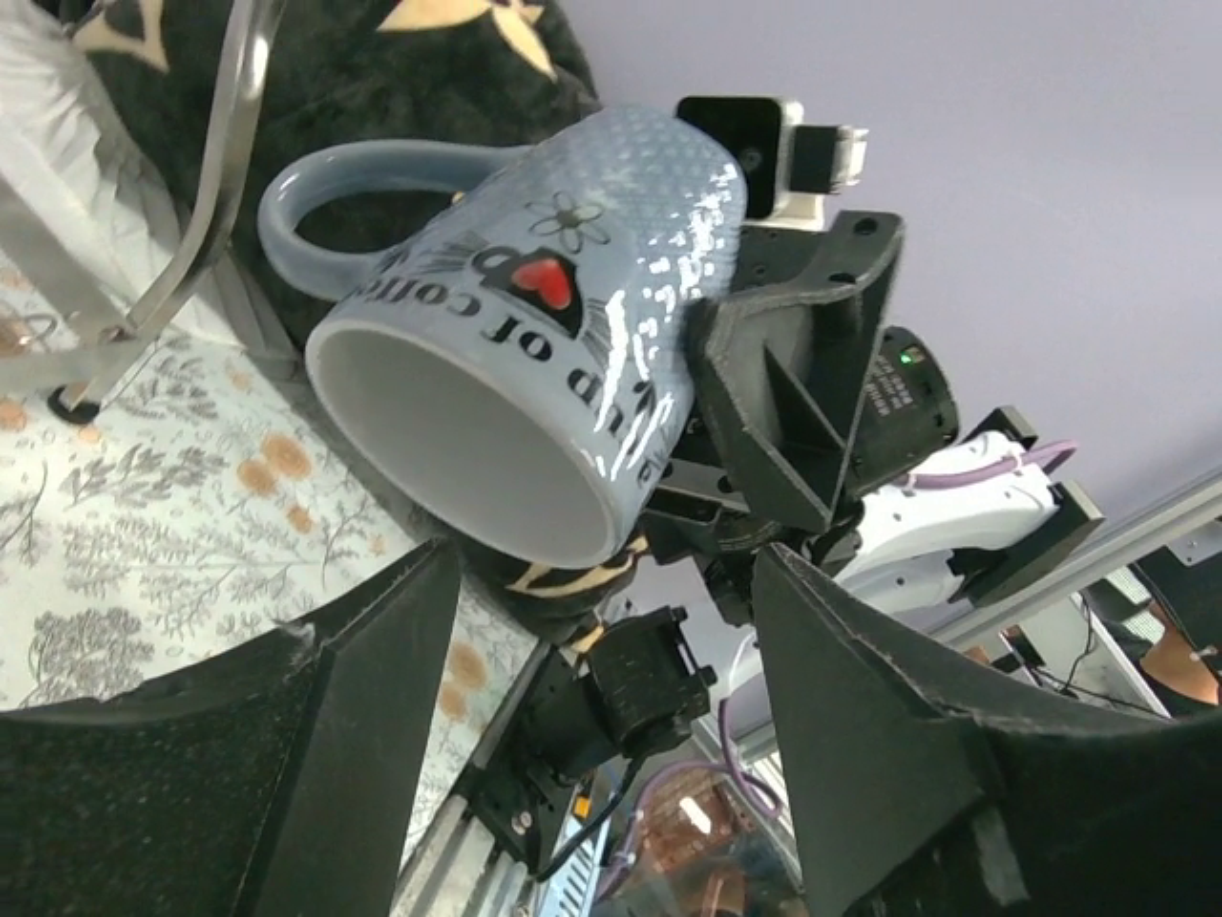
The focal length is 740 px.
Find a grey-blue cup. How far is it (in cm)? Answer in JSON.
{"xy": [493, 358], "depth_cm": 11.3}
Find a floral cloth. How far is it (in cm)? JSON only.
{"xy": [184, 524], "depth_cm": 42.4}
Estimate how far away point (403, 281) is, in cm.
11.9
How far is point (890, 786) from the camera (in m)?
0.077
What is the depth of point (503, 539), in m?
0.156
